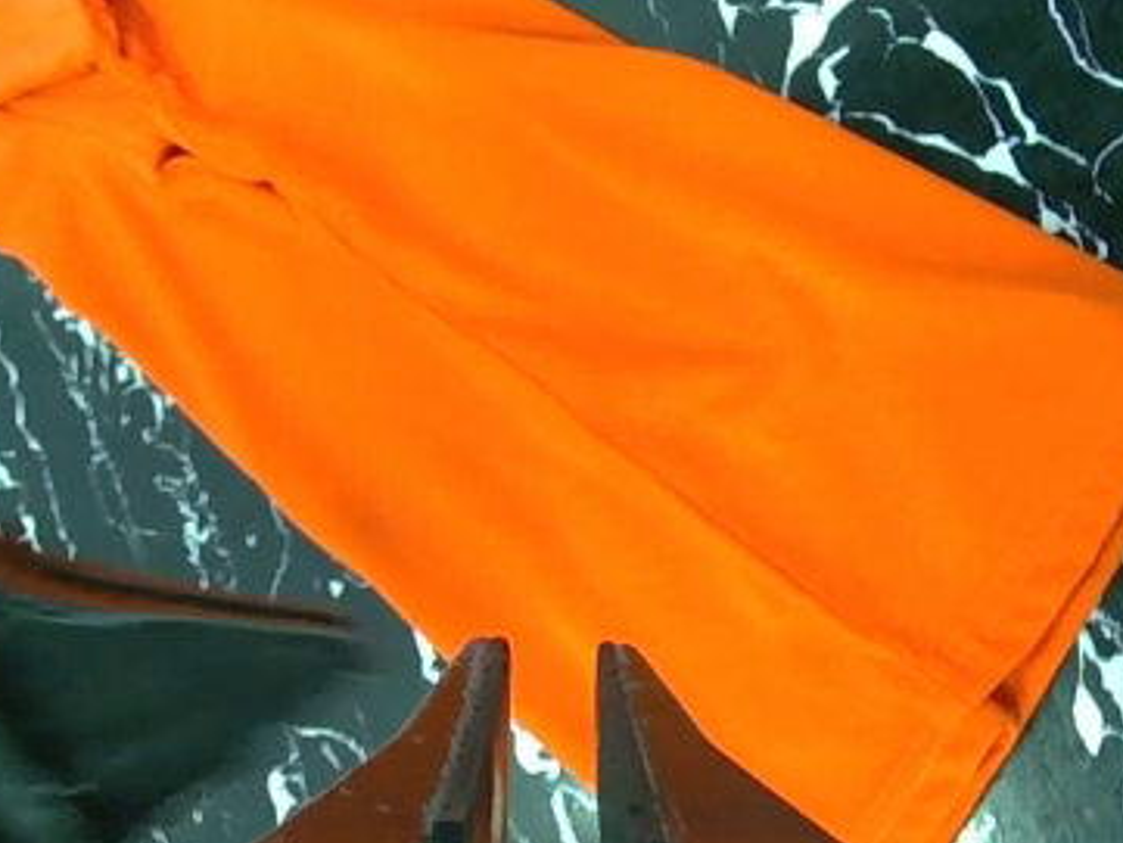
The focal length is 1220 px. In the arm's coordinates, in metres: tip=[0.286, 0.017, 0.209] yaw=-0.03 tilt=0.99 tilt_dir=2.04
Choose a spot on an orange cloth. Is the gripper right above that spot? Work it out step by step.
Orange cloth: pixel (608, 353)
Going straight down, the gripper lands at: (1009, 556)
Gap right in the picture ~ -0.119 m
Gap up in the picture ~ 0.055 m
Picture right, in the arm's axes = (cos(yaw), sin(yaw)) = (cos(-0.03), sin(-0.03)) = (1.000, -0.030)
Picture up, in the arm's axes = (-sin(yaw), cos(yaw)) = (0.030, 1.000)
Move = gap right * picture right + gap up * picture up = -0.119 * (1.000, -0.030) + 0.055 * (0.030, 1.000) = (-0.117, 0.059) m
Target = tip + move = (0.286, 0.017) + (-0.117, 0.059) = (0.169, 0.076) m
Distance to move = sqrt((-0.117)**2 + 0.059**2) = 0.131 m
Lined up (within 0.02 m)? 0.131 >= 0.02, so no
